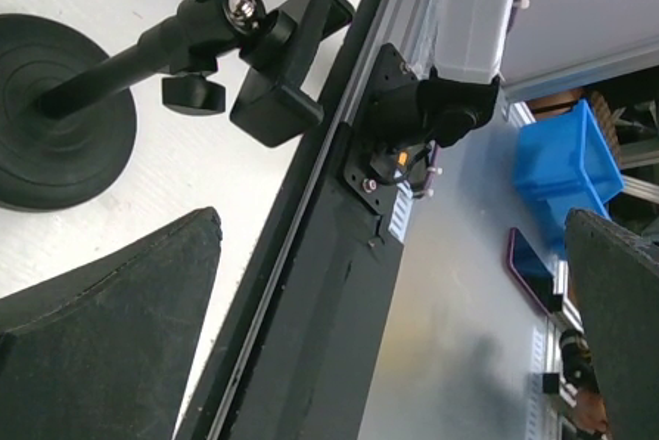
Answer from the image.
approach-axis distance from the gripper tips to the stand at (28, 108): 5 inches.
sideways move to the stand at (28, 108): Left 8 inches.
